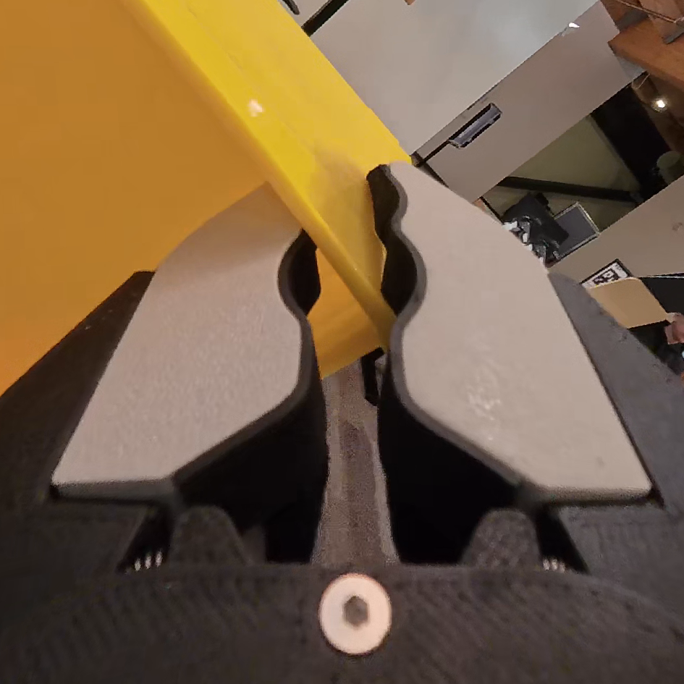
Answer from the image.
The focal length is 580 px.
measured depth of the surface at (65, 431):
7.3 cm.
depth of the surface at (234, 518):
7.5 cm.
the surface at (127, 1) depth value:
9.1 cm.
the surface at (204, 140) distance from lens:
18.9 cm.
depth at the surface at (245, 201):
10.8 cm.
